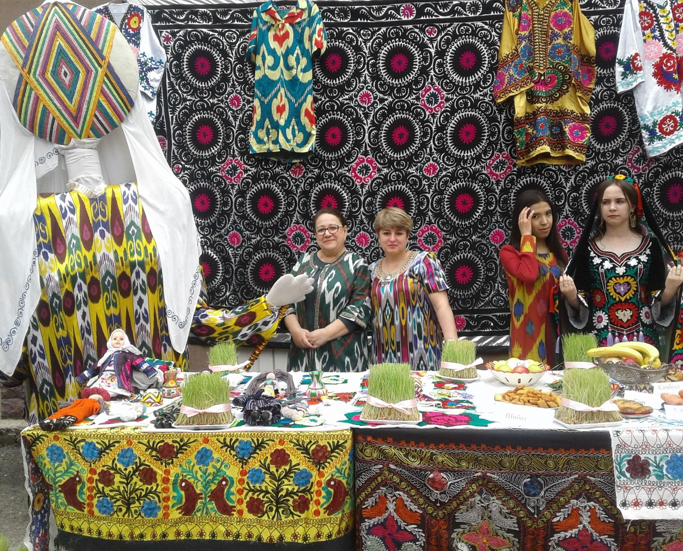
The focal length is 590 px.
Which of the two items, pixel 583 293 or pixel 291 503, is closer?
pixel 291 503

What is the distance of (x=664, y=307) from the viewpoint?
2639 mm

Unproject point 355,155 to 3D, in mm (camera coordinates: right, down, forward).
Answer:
(85, -738, 3646)

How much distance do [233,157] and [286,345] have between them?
1.23m

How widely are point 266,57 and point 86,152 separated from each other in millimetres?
1519

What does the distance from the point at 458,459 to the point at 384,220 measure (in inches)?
55.8

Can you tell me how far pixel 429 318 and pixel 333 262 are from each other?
54 cm

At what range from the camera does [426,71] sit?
3557 mm

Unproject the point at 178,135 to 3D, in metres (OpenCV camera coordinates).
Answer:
(-1.03, -0.88, 3.73)

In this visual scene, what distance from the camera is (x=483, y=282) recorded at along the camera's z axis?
365cm

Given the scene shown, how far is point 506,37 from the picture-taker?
3.39 metres

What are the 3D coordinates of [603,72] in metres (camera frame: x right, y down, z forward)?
(1.53, -1.18, 3.46)

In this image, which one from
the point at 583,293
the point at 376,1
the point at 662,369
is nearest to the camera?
the point at 662,369

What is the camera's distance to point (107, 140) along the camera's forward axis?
2412mm

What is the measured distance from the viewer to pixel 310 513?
163 centimetres

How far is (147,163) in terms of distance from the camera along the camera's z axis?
235 cm

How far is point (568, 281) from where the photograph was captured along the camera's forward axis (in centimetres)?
269

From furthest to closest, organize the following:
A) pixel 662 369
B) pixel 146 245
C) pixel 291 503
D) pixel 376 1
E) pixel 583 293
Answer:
1. pixel 376 1
2. pixel 583 293
3. pixel 146 245
4. pixel 662 369
5. pixel 291 503

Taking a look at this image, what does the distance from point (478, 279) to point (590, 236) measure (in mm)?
922

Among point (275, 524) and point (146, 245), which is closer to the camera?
point (275, 524)

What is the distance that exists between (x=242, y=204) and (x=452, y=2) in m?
1.75

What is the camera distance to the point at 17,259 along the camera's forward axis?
2102 millimetres

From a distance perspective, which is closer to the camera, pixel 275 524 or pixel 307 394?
pixel 275 524
